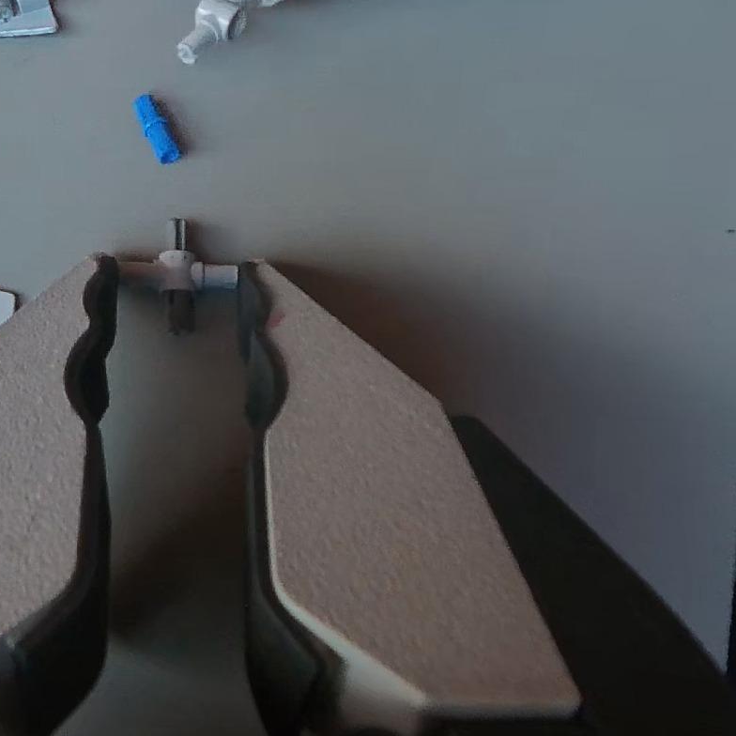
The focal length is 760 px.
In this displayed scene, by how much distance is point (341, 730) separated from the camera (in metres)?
0.07

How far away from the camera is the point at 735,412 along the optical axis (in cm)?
17.3

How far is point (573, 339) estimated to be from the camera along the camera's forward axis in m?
0.17

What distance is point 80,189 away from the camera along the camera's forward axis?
14.8 centimetres

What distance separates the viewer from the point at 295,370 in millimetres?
103

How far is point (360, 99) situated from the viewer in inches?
6.61

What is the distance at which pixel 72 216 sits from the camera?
0.15 metres

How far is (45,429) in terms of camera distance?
0.09 meters

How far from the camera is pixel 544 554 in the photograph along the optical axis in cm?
8.4
